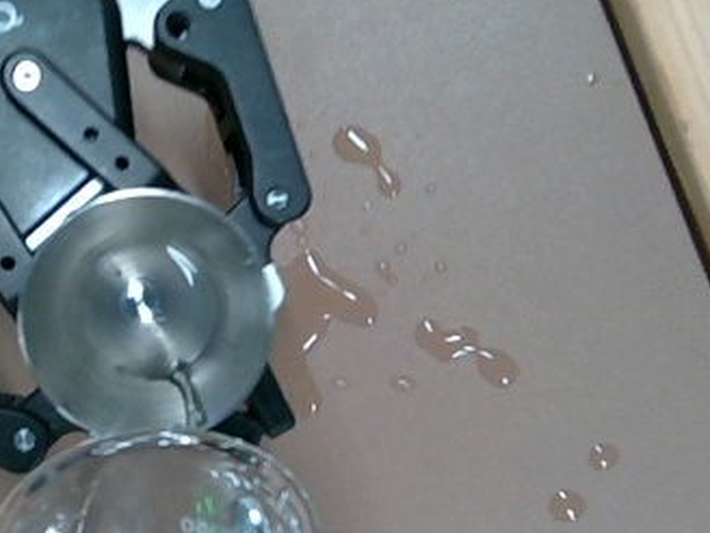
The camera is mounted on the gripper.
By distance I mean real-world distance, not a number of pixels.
<question>What distance is there between the spot at pixel column 323, row 150 and the spot at pixel column 87, row 230?</question>
<answer>16.0 cm</answer>
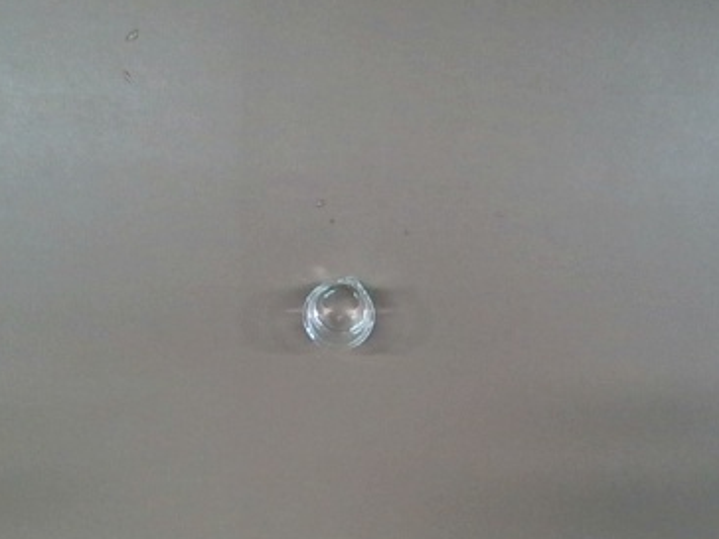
<question>What distance is there between the spot at pixel column 198, row 277 and the spot at pixel column 607, row 419?</question>
<answer>33.0 cm</answer>
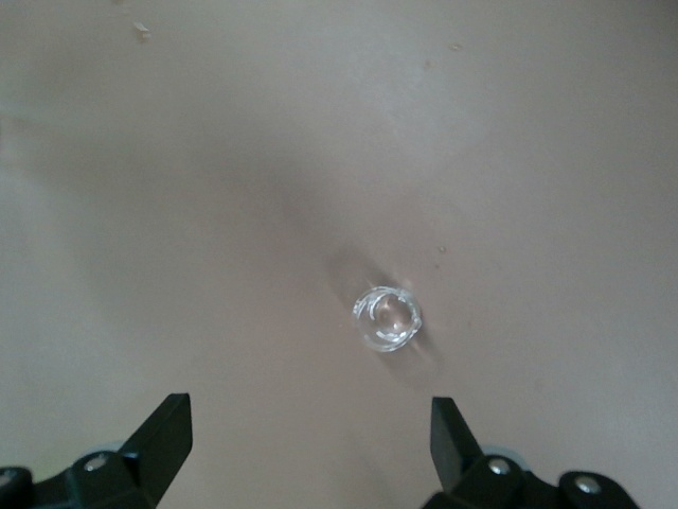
<question>What distance is there between the spot at pixel column 14, row 312 and the spot at pixel column 229, row 309?</question>
<answer>30.5 cm</answer>
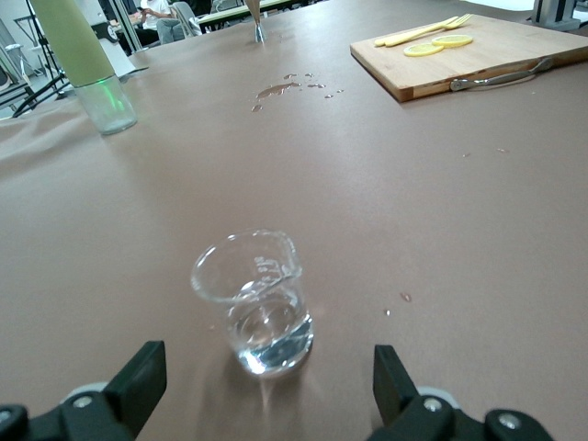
<question>What distance is there between the spot at pixel column 382, row 213 and the spot at pixel column 271, row 130?</question>
<answer>23.7 cm</answer>
